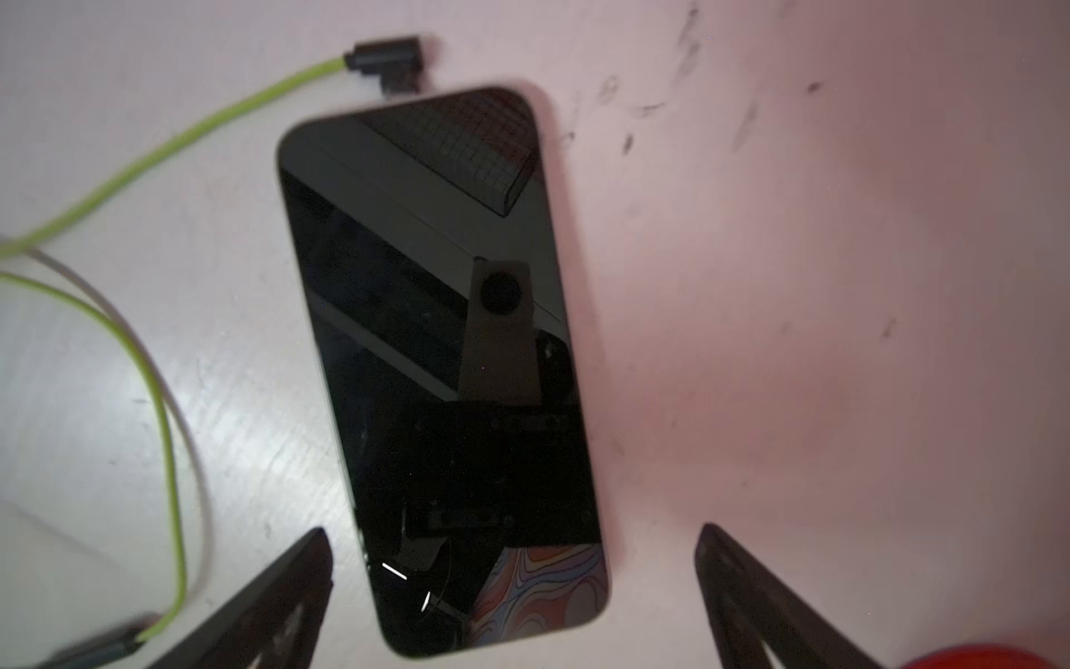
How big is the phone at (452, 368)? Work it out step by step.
True span ≈ 15.2 cm
Endpoints: (399, 104), (508, 639)
Span in pixels = √((508 − 399)² + (639 − 104)²) = 546 px
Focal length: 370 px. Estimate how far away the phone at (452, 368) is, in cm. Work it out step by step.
Distance = focal length × true span ÷ span in pixels = 370 × 15.2 ÷ 546 = 10.3 cm
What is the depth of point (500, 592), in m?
0.117
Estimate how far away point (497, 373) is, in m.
0.112
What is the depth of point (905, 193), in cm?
11.0
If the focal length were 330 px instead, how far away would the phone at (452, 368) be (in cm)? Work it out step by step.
Distance = focal length × true span ÷ span in pixels = 330 × 15.2 ÷ 546 = 9.2 cm
